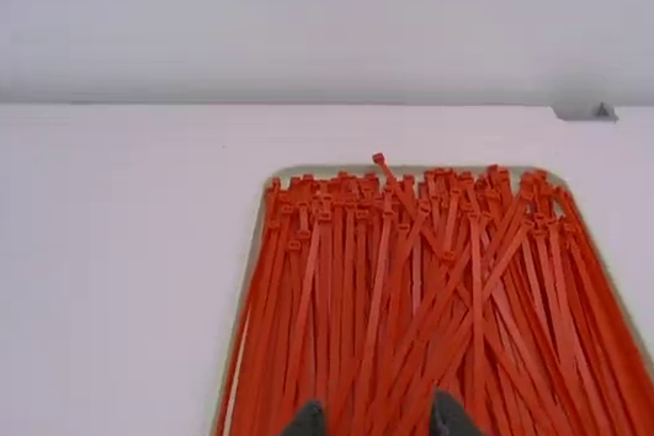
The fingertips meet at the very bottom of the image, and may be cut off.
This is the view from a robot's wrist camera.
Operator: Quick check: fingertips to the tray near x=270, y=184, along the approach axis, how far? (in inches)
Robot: About 12.7 inches along the axis.
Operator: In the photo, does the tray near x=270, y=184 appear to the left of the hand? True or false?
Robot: true
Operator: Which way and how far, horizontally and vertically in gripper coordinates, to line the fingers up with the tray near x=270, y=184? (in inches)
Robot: Go 3.6 inches left and 2.4 inches down.
